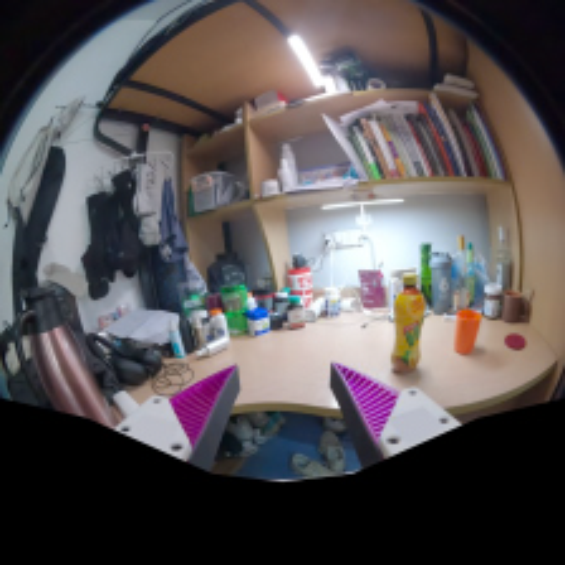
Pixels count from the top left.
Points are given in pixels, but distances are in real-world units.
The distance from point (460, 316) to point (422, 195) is 0.677 m.
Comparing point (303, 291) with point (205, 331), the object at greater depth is point (303, 291).
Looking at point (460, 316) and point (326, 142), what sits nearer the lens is point (460, 316).
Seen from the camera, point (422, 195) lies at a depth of 0.831 m.
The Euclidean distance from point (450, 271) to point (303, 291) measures 0.598 m.
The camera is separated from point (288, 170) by 0.729 m.
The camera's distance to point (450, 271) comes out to 0.606 m.
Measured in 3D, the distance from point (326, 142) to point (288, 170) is 0.406 m.
